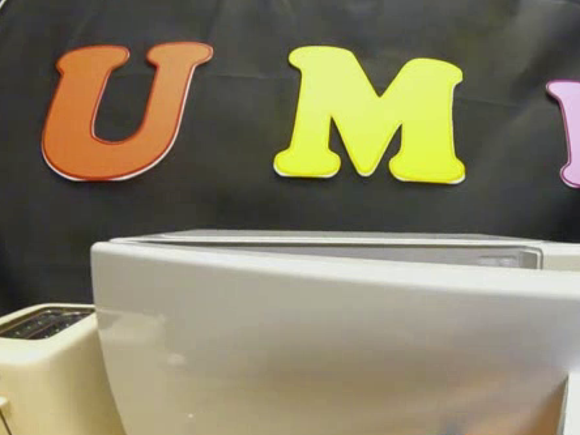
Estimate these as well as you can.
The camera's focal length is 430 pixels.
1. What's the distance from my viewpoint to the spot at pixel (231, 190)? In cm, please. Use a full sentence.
In camera coordinates, the spot at pixel (231, 190) has a depth of 67.9 centimetres.
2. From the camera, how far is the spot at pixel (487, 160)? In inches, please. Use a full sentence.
From the viewpoint of this photo, the spot at pixel (487, 160) is 27.0 inches away.
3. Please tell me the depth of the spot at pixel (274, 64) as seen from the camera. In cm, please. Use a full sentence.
The distance from the camera to the spot at pixel (274, 64) is 70.7 centimetres.
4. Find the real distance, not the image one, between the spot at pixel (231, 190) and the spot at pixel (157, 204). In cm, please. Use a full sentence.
As the crow flies, the spot at pixel (231, 190) to the spot at pixel (157, 204) is 12.7 centimetres.
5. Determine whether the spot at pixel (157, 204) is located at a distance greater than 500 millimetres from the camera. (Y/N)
Y
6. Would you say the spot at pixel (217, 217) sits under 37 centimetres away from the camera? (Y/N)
N
